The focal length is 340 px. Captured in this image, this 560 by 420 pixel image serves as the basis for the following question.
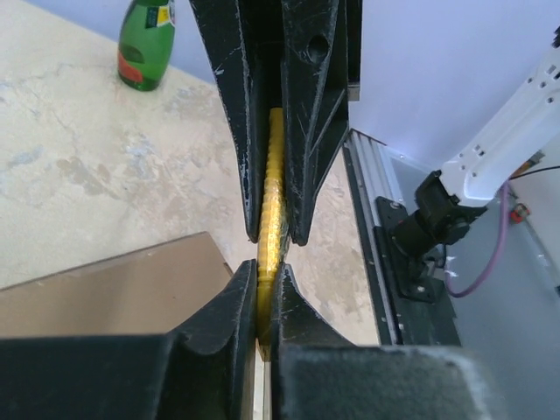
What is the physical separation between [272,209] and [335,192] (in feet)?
1.50

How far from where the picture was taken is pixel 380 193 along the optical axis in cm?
65.0

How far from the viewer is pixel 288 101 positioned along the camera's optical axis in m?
0.14

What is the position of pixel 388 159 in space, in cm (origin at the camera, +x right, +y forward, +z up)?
(22.6, 75.1, 11.7)

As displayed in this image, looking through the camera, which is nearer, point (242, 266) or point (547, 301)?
point (242, 266)

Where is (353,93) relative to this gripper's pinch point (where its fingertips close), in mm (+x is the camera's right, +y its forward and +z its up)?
(44, 34, 88)

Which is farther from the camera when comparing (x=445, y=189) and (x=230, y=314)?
(x=445, y=189)

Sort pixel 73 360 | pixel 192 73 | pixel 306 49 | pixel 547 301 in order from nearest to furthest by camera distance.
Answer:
1. pixel 73 360
2. pixel 306 49
3. pixel 192 73
4. pixel 547 301

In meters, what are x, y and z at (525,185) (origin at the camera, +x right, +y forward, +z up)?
(0.716, 1.007, 0.080)

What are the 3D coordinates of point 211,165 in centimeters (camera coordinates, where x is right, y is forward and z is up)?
(-10.5, 48.1, 6.6)

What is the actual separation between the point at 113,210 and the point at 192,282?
0.12m

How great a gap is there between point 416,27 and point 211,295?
22.35 inches

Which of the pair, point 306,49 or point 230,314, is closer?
point 230,314

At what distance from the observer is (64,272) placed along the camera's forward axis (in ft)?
0.91

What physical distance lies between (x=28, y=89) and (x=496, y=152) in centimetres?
56.3

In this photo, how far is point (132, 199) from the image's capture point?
386mm

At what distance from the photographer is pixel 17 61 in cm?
42.4

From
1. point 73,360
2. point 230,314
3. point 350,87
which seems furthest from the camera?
point 350,87

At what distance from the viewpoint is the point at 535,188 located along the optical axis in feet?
3.21

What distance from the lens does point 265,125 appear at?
0.16m

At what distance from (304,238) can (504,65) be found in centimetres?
70.7

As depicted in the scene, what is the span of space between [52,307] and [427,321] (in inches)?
18.15

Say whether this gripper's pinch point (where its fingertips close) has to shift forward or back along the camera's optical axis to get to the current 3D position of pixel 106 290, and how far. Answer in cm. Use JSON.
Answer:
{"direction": "forward", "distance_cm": 13.5}

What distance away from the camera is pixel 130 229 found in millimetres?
364

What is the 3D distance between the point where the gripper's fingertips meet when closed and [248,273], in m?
0.03

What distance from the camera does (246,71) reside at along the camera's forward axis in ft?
0.45

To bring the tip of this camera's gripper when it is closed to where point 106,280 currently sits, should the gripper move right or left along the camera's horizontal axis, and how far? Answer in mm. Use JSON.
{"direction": "left", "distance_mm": 144}
